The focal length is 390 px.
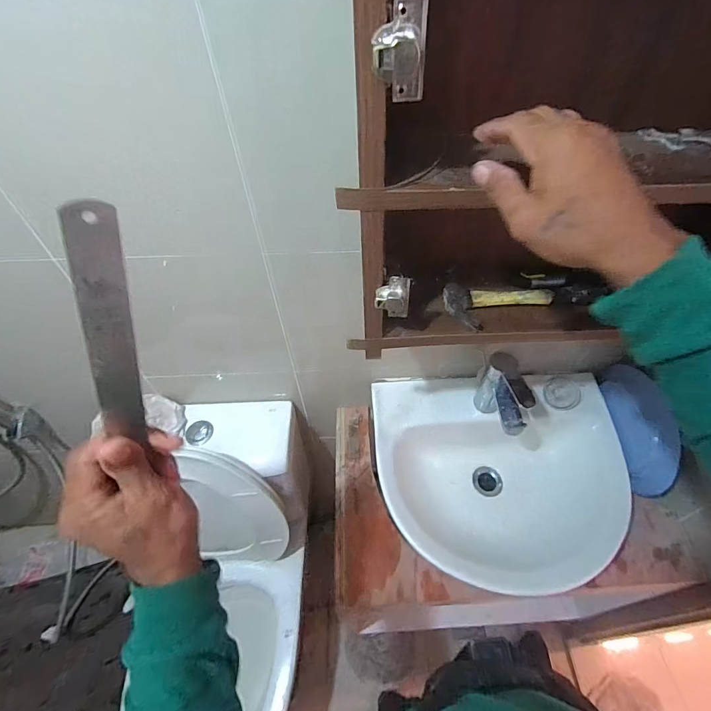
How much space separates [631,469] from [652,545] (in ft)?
0.415

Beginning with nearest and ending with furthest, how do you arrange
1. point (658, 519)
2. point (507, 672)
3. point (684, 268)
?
point (684, 268)
point (507, 672)
point (658, 519)

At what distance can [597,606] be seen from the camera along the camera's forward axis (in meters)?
0.994

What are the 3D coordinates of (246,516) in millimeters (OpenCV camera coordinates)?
(-283, 418, 1082)

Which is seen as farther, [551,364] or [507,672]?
[551,364]

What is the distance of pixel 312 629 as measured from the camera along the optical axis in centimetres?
121.3

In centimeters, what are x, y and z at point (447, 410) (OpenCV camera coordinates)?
(19.6, 11.4, 82.5)

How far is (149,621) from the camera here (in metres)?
0.331

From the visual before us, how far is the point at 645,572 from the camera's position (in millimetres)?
652

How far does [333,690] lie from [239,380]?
871mm

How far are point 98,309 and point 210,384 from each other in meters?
0.742

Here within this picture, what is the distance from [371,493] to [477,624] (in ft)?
2.334

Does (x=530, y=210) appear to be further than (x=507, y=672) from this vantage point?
No

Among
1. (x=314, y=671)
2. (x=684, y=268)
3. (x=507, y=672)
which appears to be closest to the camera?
(x=684, y=268)

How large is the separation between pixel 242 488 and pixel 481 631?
88.2cm

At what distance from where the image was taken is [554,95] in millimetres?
389

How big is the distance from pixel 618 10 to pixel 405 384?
25.36 inches

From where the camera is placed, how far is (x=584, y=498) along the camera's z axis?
723mm

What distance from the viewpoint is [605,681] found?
1.034 m

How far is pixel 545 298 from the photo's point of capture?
1.693 feet

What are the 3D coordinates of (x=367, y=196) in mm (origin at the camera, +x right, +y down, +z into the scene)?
(11, -148, 350)

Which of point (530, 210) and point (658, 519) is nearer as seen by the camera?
point (530, 210)

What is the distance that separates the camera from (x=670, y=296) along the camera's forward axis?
0.224m
